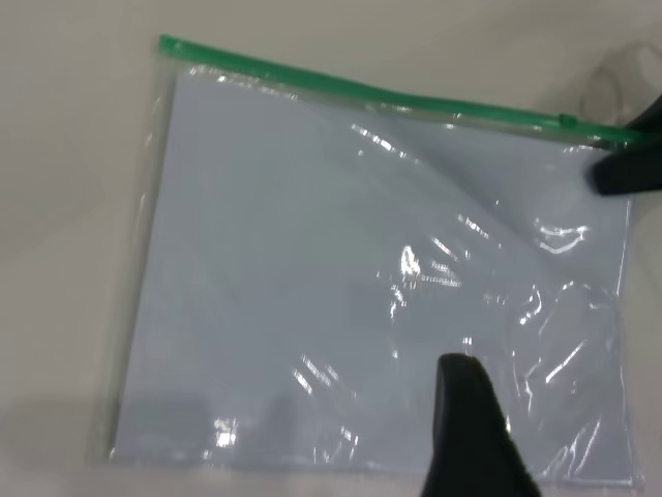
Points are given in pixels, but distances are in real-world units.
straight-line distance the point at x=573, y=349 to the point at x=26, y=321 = 31.6 cm
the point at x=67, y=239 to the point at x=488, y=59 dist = 29.2 cm
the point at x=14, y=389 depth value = 31.8 cm
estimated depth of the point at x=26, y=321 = 32.7 cm
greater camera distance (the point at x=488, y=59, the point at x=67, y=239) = the point at x=488, y=59
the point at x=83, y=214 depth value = 34.7 cm
